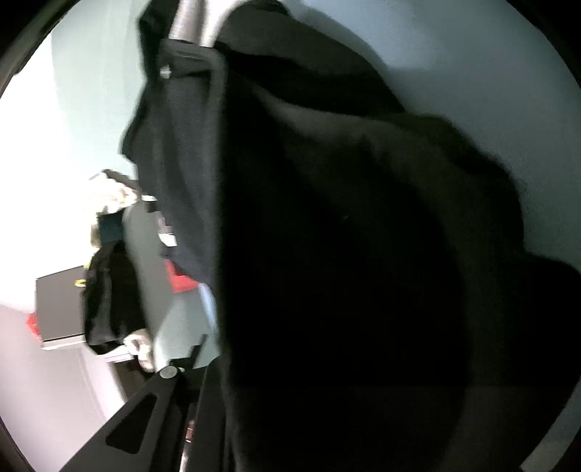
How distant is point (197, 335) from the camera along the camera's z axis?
480 mm

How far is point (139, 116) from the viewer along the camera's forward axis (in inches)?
8.78

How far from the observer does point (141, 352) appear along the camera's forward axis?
0.438 m

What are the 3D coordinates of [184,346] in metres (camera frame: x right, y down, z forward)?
(-0.260, 0.239, 0.468)

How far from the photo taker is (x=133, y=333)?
0.435m

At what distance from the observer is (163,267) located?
0.506 meters

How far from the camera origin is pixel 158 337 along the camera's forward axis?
18.28 inches

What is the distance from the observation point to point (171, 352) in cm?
46.2

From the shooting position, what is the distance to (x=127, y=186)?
0.524m

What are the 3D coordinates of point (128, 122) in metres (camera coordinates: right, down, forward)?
(-0.397, -0.311, 0.374)

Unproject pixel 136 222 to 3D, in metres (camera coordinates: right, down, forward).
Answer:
(-0.447, -0.077, 0.535)

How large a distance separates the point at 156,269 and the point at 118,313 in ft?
0.520

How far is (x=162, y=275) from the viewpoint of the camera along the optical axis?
19.72 inches
